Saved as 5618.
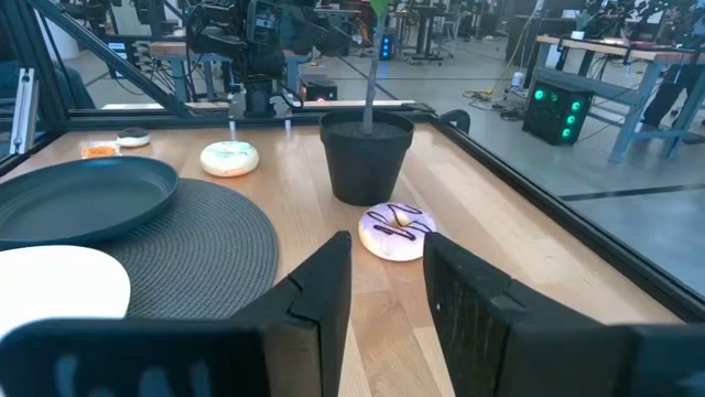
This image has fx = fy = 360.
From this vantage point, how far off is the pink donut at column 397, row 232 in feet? 1.2 feet
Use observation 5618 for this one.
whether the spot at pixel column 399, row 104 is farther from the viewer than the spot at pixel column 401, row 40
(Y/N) N
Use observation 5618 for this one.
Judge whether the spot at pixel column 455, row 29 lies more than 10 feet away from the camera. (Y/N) Y
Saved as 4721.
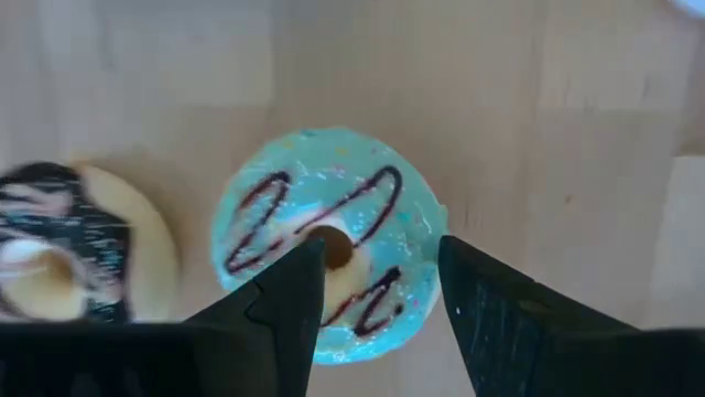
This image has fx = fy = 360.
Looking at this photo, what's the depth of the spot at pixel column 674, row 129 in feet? 0.4 feet
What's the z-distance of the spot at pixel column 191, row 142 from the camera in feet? 0.5 feet
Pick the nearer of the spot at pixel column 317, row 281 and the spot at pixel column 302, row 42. The spot at pixel column 317, row 281
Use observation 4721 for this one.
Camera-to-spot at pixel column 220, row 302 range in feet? 0.2 feet
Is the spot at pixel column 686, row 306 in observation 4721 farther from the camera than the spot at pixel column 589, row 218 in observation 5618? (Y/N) N
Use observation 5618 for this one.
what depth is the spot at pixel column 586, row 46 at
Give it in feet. 7.1 feet
